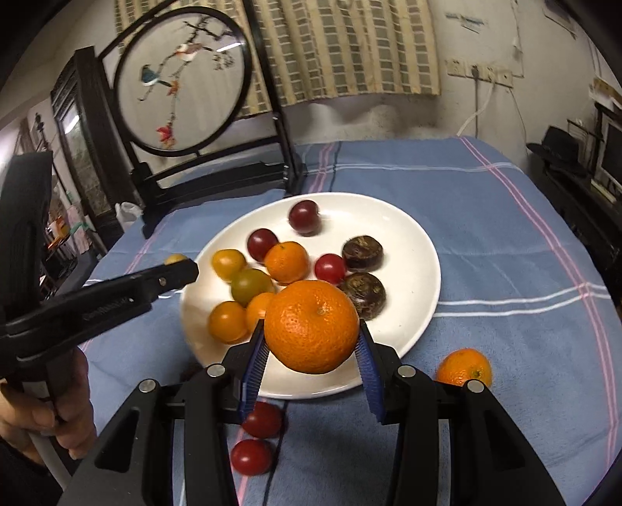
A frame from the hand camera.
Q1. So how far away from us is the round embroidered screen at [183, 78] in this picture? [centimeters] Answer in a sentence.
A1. The round embroidered screen at [183, 78] is at a depth of 26.9 cm.

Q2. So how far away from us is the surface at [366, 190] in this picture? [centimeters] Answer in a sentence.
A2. The surface at [366, 190] is at a depth of 36.3 cm.

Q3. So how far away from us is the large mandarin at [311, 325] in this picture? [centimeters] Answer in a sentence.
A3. The large mandarin at [311, 325] is at a depth of 9.5 cm.

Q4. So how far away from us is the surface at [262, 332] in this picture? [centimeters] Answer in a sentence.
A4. The surface at [262, 332] is at a depth of 10.4 cm.

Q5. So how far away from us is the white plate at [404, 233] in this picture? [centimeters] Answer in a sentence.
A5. The white plate at [404, 233] is at a depth of 24.3 cm.

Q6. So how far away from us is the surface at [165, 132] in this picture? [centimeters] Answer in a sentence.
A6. The surface at [165, 132] is at a depth of 33.8 cm.

